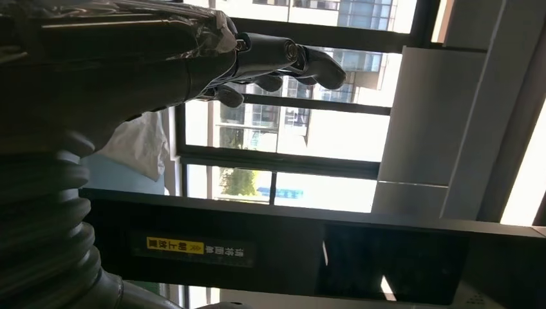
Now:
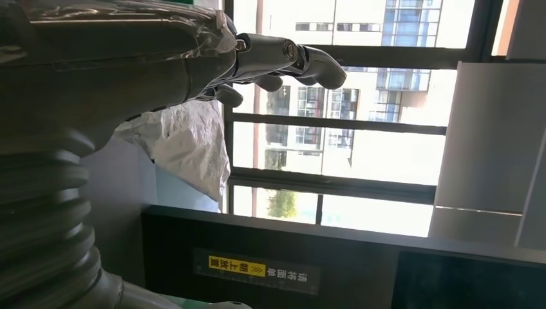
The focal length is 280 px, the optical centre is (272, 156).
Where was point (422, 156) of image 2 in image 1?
[368, 135]
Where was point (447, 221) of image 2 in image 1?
[388, 194]
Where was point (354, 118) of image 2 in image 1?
[310, 96]
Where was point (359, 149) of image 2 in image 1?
[314, 127]
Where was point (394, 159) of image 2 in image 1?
[343, 138]
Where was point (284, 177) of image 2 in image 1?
[239, 156]
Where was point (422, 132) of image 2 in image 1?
[369, 112]
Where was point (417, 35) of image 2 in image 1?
[371, 16]
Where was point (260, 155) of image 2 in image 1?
[215, 133]
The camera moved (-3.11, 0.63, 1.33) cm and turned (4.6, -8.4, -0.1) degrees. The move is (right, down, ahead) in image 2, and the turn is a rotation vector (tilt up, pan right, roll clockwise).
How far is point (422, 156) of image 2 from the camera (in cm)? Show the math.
In image 1: (368, 135)
Lens distortion: small
Corrected for the turn = (368, 135) rotated by (-4.6, 8.4, 0.1) degrees = (416, 157)
Parallax in x = 416 - 422 = -6 px, too small to triangulate
Estimated depth ≈ 190.4 cm
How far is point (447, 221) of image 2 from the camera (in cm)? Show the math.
In image 1: (388, 194)
Lens distortion: small
Corrected for the turn = (388, 194) rotated by (-4.6, 8.4, 0.1) degrees = (442, 221)
Parallax in x = 442 - 447 = -5 px, too small to triangulate
Estimated depth ≈ 174.8 cm
